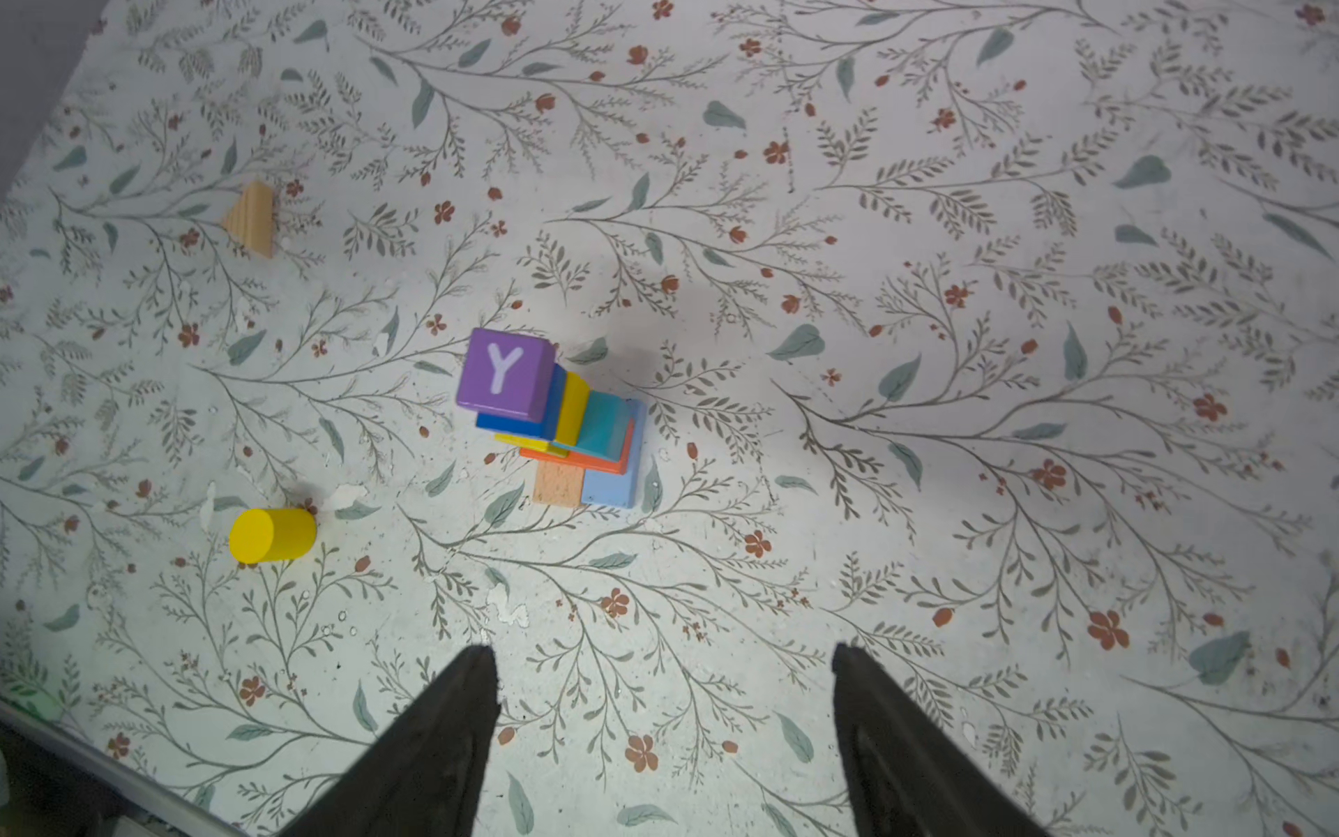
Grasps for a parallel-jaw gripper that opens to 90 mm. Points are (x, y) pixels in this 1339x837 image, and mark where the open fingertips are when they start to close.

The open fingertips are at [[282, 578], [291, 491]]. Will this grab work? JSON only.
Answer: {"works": true}

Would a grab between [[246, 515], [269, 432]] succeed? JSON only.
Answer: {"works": false, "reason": "misses"}

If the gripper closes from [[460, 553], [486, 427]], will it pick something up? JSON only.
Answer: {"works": false, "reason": "finger_hits_object"}

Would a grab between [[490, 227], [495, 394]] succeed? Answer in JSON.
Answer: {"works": false, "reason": "finger_hits_object"}

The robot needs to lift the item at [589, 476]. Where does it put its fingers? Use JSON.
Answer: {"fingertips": [[534, 466], [561, 336]]}

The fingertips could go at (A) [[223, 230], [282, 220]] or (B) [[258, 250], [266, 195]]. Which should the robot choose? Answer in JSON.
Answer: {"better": "A", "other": "too_narrow"}

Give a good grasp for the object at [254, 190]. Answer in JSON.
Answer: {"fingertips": [[246, 281], [274, 166]]}

